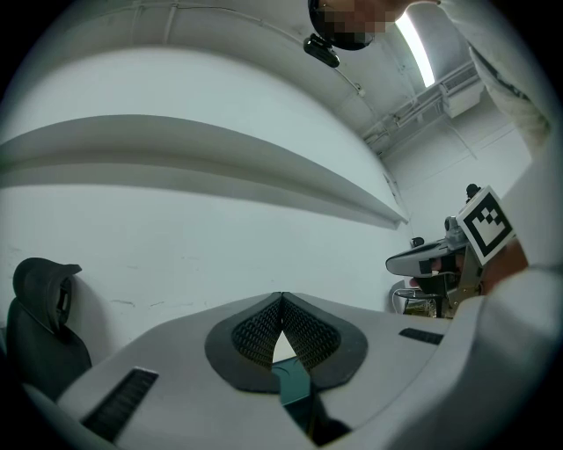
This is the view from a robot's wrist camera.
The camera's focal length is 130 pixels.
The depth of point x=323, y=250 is 618 millimetres.
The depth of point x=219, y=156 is 441 millimetres.
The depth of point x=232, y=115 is 362 millimetres.
